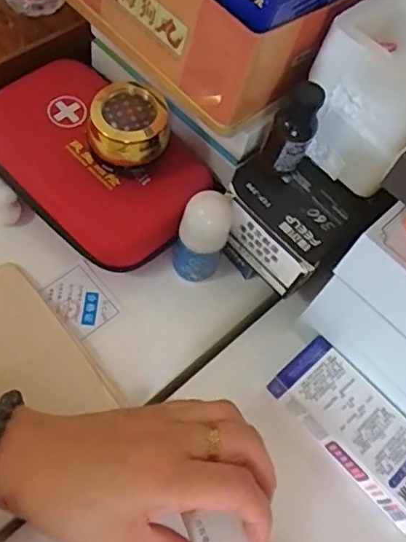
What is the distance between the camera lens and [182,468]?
0.921 ft

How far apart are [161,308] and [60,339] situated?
0.292ft

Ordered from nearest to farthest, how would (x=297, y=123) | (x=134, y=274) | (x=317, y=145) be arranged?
(x=297, y=123) < (x=317, y=145) < (x=134, y=274)

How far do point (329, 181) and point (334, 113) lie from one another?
2.19 inches

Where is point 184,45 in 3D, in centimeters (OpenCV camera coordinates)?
(-1.3, -15.9, 38.9)

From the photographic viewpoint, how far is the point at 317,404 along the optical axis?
16.43 inches

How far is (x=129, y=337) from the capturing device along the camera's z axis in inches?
17.79

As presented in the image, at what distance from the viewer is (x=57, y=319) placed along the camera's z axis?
434mm

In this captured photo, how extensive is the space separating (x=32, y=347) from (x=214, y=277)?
0.162m

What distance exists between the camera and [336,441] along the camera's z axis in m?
0.411

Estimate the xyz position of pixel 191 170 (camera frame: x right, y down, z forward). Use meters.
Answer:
(-0.010, -0.085, 0.466)

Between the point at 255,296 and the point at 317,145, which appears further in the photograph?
the point at 255,296

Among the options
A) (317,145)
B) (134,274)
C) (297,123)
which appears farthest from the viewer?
(134,274)

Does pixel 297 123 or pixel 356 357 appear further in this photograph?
pixel 356 357

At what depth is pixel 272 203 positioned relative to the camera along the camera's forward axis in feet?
1.378

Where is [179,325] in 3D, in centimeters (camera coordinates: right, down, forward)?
(-2.0, 4.4, 46.4)

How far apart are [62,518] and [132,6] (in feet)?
1.119

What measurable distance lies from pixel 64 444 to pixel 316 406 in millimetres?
196

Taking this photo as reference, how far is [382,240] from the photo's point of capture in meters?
0.346

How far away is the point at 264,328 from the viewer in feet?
1.556

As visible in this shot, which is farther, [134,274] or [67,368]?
[134,274]

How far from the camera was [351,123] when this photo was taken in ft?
1.306

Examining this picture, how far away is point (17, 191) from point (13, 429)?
233 mm
